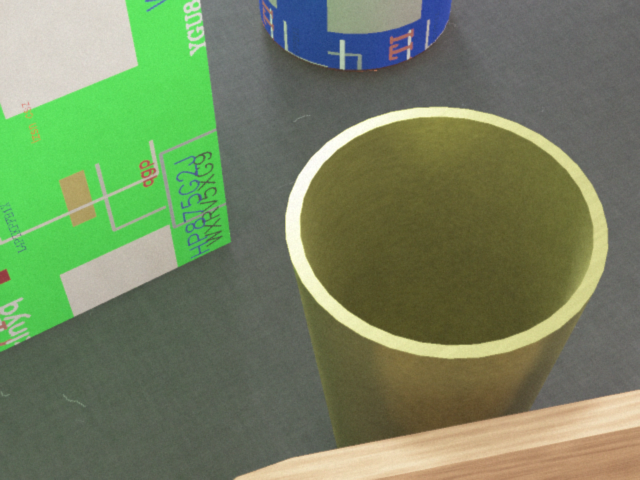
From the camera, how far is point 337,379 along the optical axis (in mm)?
251

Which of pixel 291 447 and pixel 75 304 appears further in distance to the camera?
pixel 75 304

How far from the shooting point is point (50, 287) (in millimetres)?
323

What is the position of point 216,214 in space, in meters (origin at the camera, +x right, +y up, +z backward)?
(-0.033, 0.008, -0.342)

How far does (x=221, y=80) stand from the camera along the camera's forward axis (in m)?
0.40

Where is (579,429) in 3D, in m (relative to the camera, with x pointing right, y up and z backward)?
(0.053, -0.038, -0.219)

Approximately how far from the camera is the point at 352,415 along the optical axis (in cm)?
26.1

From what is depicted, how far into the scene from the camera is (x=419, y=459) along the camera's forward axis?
216 mm

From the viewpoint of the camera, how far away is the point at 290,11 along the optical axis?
389 millimetres

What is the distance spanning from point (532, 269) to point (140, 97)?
11.2 cm

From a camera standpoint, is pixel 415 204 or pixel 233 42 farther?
pixel 233 42

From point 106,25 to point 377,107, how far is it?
148 mm

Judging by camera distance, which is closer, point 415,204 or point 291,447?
point 415,204

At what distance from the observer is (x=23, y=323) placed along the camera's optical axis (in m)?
0.33

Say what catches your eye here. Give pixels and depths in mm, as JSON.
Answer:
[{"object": "cup", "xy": [440, 268], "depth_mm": 294}]

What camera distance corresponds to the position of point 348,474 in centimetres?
21.4

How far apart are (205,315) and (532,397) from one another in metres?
0.12

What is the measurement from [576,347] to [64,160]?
0.529 ft
